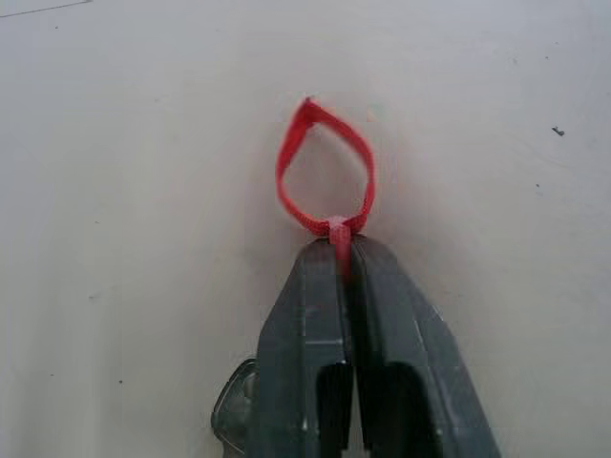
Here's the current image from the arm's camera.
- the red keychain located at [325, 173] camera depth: 11 centimeters
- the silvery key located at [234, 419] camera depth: 8 centimeters
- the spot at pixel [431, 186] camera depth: 11 centimeters
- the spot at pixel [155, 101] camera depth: 14 centimeters
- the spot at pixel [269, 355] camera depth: 6 centimeters
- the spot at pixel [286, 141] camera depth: 12 centimeters
